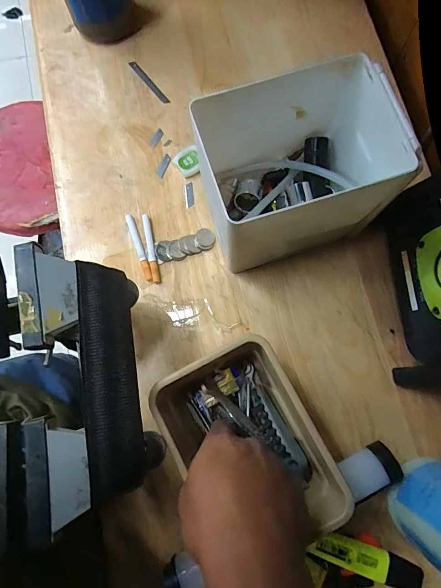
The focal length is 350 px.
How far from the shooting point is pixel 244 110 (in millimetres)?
303

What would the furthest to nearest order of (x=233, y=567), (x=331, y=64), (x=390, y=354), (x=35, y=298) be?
(x=390, y=354) → (x=331, y=64) → (x=35, y=298) → (x=233, y=567)

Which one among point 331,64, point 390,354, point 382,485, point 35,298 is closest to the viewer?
point 35,298

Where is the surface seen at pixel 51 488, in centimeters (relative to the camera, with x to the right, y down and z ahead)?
(-10.8, 12.4, 22.6)

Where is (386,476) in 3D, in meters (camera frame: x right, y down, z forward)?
(0.158, 0.174, 0.337)

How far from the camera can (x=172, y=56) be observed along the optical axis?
48.1 cm

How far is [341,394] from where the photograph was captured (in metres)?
0.383

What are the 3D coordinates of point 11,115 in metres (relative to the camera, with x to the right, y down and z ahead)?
(-0.490, -0.418, 0.830)

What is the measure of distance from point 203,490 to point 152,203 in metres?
0.319

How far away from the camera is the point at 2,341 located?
0.828 ft

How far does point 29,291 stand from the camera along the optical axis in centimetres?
25.0

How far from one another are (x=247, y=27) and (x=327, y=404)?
0.503m

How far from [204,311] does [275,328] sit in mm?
82

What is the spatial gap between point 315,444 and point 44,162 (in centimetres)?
81.7

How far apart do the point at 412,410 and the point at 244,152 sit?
329 millimetres

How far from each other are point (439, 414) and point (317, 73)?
0.371 meters

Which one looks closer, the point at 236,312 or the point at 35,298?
the point at 35,298

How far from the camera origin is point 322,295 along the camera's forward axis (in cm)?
40.2

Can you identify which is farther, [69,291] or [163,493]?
[163,493]

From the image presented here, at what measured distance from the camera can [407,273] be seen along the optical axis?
359 mm

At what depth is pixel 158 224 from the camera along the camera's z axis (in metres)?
0.424

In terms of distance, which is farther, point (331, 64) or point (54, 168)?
point (54, 168)

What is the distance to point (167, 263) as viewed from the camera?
414 mm
